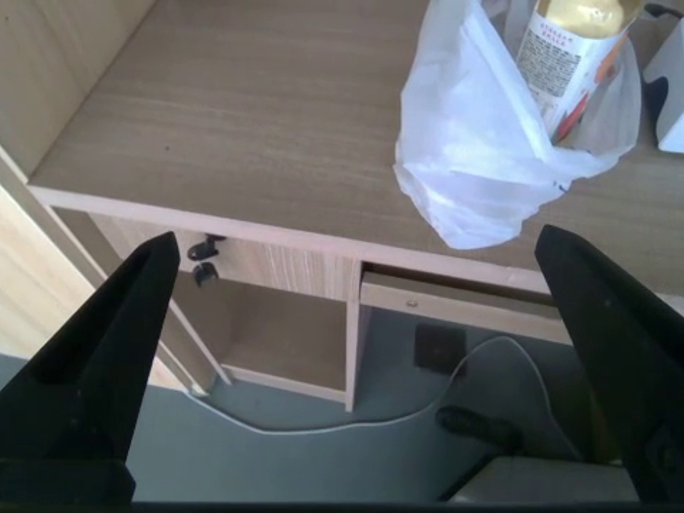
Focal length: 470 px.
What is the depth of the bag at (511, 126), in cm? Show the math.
Real size ~ 17.0 cm
Opposite edges: (402, 115), (636, 140)
Size in pixels = sqrt((636 - 402)**2 + (140 - 115)**2) = 235 px
Depth = focal length * real size / size in pixels = 470 * 17.0 / 235 = 34.0 cm
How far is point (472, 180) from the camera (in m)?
0.328
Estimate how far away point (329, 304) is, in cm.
101.3
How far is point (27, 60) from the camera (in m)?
0.419
